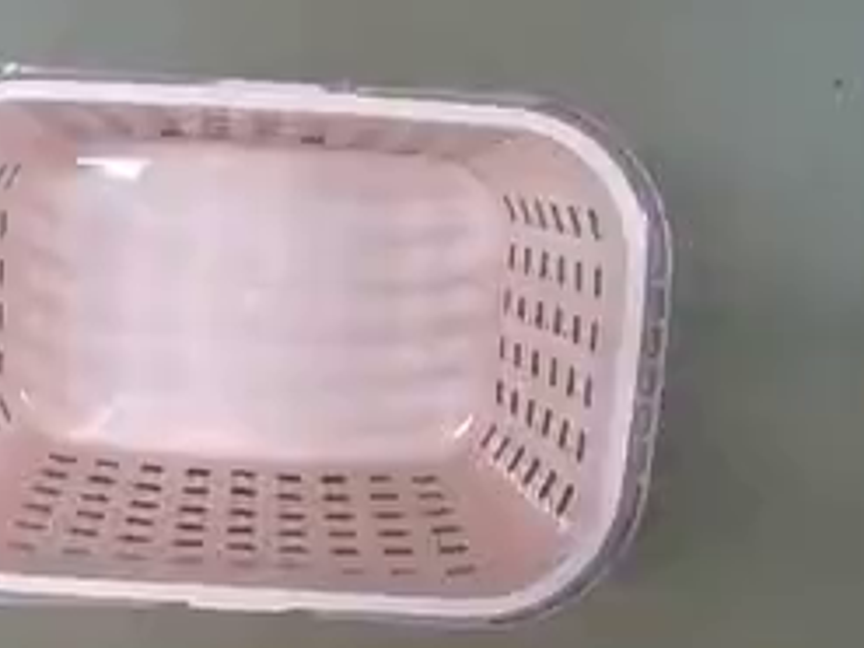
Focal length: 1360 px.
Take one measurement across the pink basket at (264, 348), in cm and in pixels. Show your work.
Physical span ≈ 19.7 cm
Edges: (241, 606), (268, 85)
Span in the image = √((268 - 241)² + (606 - 85)²) = 522 px
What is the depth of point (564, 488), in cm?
54.0
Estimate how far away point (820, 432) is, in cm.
68.5
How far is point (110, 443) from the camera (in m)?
0.674
